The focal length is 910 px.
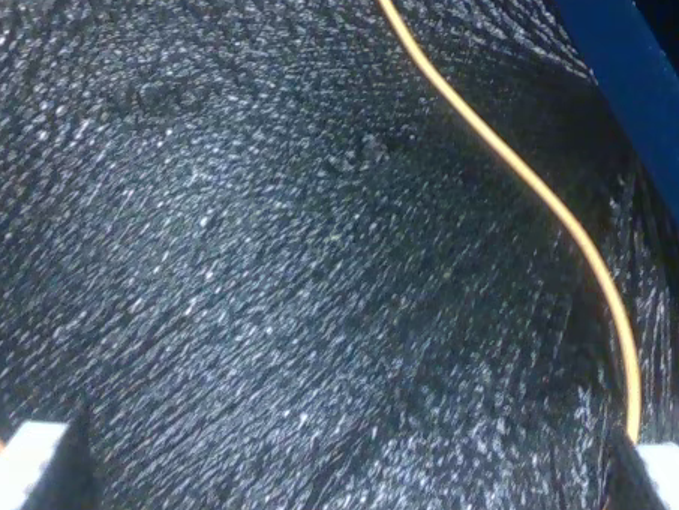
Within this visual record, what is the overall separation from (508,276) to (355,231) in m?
0.086

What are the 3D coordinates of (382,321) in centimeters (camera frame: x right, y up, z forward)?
(2.3, -3.5, 48.1)

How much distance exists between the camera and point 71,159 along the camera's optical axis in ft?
1.690

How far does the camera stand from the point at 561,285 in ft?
1.600

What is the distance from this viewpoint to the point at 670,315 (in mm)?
479

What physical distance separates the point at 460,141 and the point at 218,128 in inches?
5.57

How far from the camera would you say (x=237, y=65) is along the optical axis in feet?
1.792

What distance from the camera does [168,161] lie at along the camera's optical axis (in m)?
0.518

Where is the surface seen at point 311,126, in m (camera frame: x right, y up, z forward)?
(-0.017, 0.075, 0.531)

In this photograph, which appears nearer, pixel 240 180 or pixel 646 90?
pixel 240 180

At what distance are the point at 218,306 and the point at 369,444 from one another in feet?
0.349

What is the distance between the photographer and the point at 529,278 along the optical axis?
490 mm

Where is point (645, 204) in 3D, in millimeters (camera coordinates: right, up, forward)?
(171, 28, 509)

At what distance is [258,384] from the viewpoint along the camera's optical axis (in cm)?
46.7

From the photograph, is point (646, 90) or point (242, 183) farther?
point (646, 90)

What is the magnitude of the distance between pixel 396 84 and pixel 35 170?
0.213m

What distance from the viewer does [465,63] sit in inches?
21.78

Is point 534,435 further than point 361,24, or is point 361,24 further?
point 361,24

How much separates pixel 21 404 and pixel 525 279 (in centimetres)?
26.5

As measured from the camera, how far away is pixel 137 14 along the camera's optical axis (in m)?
0.555

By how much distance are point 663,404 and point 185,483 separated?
0.783 ft
